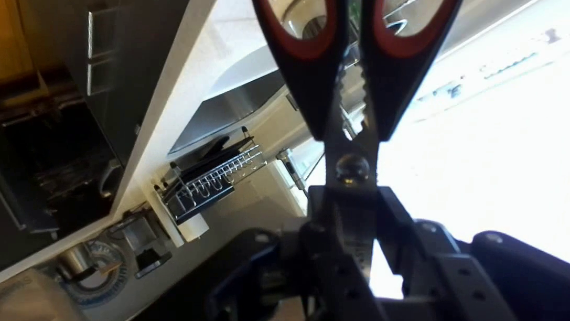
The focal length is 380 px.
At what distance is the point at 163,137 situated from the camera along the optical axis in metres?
0.885

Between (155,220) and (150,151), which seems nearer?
(150,151)

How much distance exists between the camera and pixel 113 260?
2.204 m

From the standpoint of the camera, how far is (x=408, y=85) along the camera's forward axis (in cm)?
13.5

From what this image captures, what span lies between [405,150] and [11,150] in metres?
1.574

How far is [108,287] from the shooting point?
7.062 feet

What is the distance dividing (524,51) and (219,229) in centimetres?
195.7

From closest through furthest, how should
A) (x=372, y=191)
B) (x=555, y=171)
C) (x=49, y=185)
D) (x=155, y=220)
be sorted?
(x=372, y=191)
(x=555, y=171)
(x=49, y=185)
(x=155, y=220)

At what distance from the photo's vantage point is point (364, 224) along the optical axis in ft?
0.497

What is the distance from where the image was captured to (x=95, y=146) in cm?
217.8

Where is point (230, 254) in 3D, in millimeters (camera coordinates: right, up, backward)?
(-15, -27, -109)

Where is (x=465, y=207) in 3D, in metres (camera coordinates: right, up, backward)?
(0.526, -0.139, -1.130)

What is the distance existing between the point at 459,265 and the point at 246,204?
6.787ft

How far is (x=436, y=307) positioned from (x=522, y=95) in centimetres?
97.7

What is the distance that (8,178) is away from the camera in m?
1.360

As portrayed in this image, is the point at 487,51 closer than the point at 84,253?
Yes

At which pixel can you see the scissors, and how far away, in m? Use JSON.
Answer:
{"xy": [353, 169], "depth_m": 0.151}

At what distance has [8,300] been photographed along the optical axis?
67.69 inches
